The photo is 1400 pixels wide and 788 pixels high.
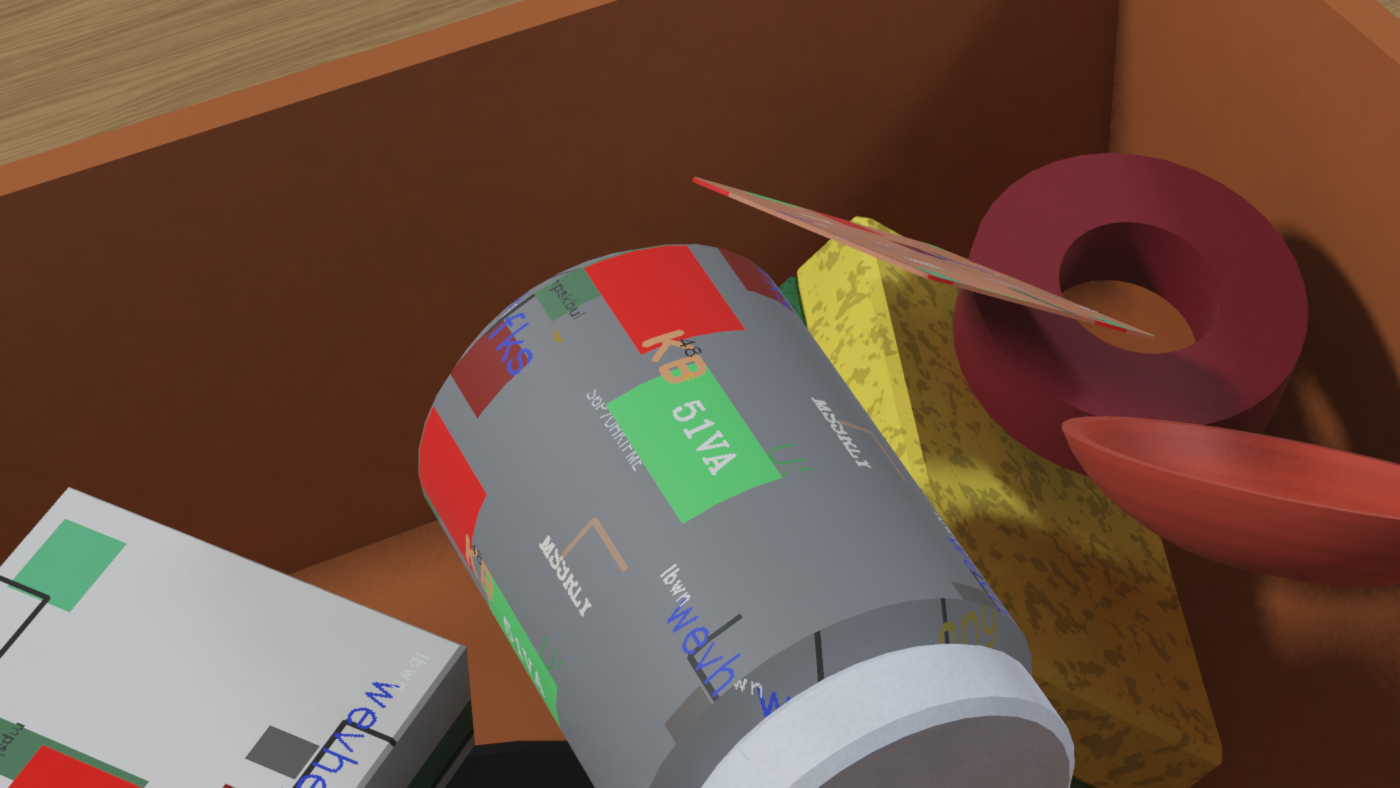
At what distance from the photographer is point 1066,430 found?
0.644 metres

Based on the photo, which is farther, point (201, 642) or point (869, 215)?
point (869, 215)

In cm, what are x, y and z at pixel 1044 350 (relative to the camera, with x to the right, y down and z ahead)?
(6.6, -0.8, 69.2)

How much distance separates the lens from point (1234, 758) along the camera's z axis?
28.08 inches

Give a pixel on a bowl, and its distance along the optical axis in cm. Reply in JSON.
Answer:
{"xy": [1244, 513], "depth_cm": 61.0}

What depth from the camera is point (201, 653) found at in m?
0.595

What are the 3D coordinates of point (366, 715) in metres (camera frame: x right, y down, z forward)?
(-0.054, 0.052, 0.586)

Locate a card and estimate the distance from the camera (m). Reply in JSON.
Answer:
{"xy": [924, 259], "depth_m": 0.651}

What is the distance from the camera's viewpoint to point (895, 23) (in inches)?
29.55

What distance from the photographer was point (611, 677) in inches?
21.85

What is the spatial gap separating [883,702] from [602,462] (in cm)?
6.4

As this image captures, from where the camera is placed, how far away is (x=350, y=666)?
59.3 centimetres

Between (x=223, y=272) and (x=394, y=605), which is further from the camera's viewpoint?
(x=394, y=605)

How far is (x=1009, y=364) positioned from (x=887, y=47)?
9.3cm

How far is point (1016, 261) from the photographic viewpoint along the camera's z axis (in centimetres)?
70.4

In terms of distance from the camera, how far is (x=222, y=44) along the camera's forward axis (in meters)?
2.360

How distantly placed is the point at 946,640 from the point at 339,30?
1.861 m

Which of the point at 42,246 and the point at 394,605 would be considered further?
the point at 394,605
